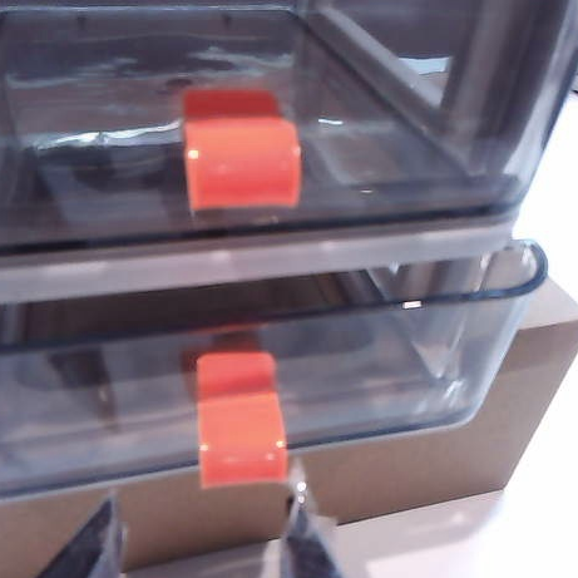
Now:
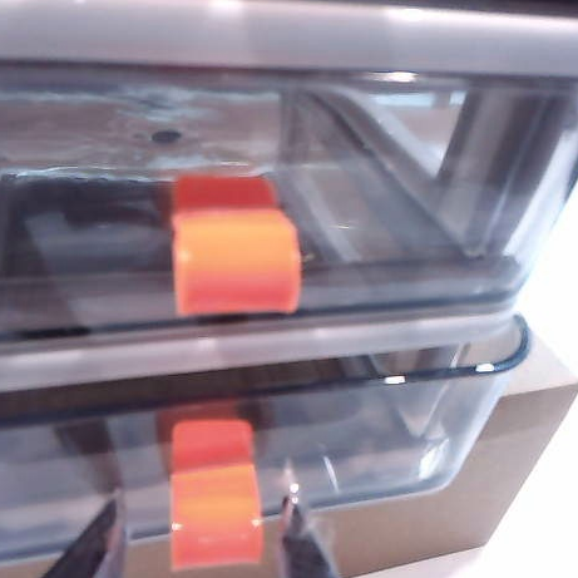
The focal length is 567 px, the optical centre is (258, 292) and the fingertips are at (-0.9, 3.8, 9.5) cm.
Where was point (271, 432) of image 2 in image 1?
[290, 361]
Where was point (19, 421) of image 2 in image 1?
[52, 345]
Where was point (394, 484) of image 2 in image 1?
[413, 418]
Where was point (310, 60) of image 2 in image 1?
out of view
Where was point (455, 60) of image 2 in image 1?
out of view
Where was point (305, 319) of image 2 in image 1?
[314, 232]
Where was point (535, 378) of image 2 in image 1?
[546, 312]
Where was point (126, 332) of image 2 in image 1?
[147, 244]
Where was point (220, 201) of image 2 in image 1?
[227, 110]
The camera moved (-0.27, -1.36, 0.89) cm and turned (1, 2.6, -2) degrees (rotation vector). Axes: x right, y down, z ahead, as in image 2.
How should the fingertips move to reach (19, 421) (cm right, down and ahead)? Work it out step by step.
Match in image 1: (52, 345)
Lens distortion: small
Without the rotation = (52, 345) rotated by (-1, -2.6, 2) degrees = (20, 348)
Disparity in y = 348 - 421 = -73 px
Pixels from centre = 348 - 292 = 56 px
Depth = (focal length · move down - pixels from centre · move ahead) / disparity = (567 · (-1.36) - 56 · 0.89) / (-73) = (-771.12 - 49.84) / (-73) = -820.96 / (-73) = 11.2 cm
Right of the camera = (x - centre x) · depth / focal length = (19 - 258) · 11.2 / 567 = -4.7 cm
Down from the camera = (y - centre y) · depth / focal length = (421 - 292) · 11.2 / 567 = 2.5 cm
Offset = (right, down, depth) - fingertips = (-4.7, 2.5, 11.2) - (-0.9, 3.8, 9.5) = (-3.8, -1.3, 1.7) cm
Between the fingers? no
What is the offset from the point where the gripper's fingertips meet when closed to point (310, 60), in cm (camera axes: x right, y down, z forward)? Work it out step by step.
Match in image 1: out of view, so can't triangulate
Estimated depth ≈ 7.7 cm
Right of the camera = (x - centre x) · depth / focal length = (310 - 258) · 7.7 / 567 = 0.7 cm
Down from the camera = (y - centre y) · depth / focal length = (60 - 292) · 7.7 / 567 = -3.2 cm
Offset = (right, down, depth) - fingertips = (0.7, -3.2, 7.7) - (-0.9, 3.8, 9.5) = (1.6, -7.0, -1.8) cm
Between the fingers? no
